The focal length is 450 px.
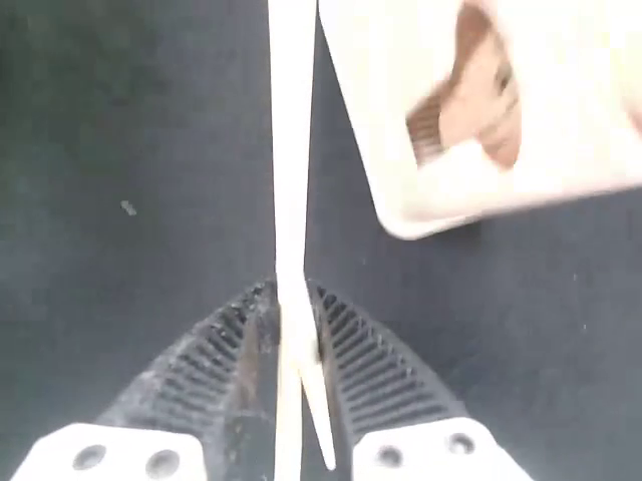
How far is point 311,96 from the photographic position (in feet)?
0.790

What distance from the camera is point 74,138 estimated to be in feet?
0.726

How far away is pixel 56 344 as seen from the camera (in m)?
0.218

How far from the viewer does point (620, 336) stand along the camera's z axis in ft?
0.880

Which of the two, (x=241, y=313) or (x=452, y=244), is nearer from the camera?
(x=241, y=313)

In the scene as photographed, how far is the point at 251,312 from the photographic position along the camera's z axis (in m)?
0.113

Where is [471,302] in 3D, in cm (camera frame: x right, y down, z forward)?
(8.7, 3.8, 25.3)

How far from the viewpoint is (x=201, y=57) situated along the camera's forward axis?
23.2cm

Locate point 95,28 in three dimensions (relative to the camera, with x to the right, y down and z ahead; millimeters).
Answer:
(-107, -101, 223)

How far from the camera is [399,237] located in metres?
0.249

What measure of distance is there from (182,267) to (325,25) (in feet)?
0.479

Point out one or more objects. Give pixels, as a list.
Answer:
- held chopstick [292,150]

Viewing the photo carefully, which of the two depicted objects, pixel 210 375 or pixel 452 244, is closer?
pixel 210 375

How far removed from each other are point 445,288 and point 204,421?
7.56 inches

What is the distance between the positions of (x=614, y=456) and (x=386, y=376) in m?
0.254

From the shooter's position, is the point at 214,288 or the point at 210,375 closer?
the point at 210,375

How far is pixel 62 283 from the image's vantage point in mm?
220
